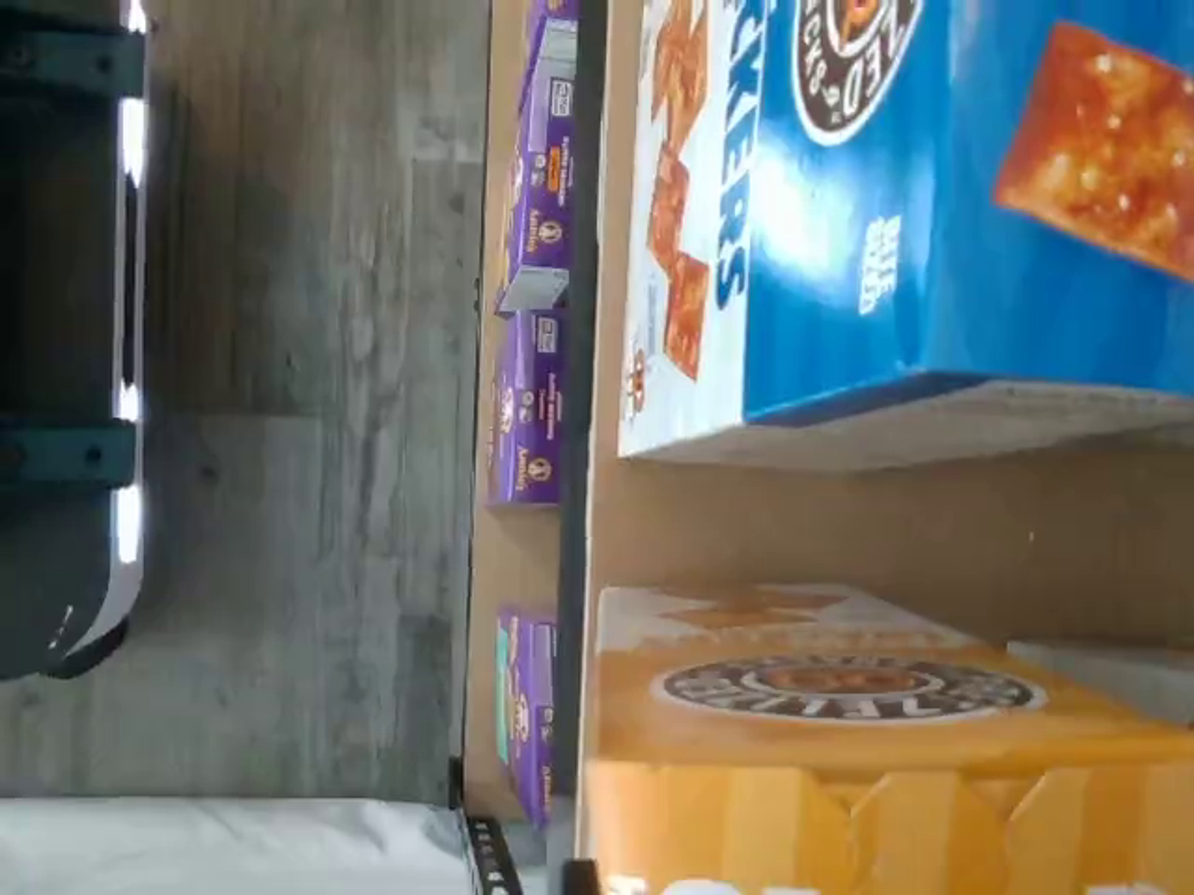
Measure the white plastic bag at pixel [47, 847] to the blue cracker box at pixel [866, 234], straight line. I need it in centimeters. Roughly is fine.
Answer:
about 100 cm
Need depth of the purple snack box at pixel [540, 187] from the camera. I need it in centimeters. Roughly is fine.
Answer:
about 81 cm
